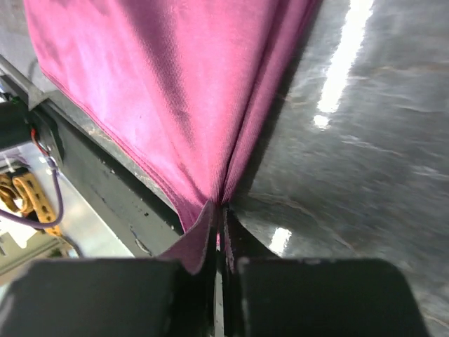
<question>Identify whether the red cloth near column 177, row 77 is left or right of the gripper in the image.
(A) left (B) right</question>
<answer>A</answer>
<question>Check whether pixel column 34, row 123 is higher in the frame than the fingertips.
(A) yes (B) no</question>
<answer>A</answer>
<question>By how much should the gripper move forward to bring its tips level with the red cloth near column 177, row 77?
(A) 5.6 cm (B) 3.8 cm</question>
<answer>B</answer>
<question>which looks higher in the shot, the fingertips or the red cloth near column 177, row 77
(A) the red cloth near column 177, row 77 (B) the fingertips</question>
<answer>A</answer>
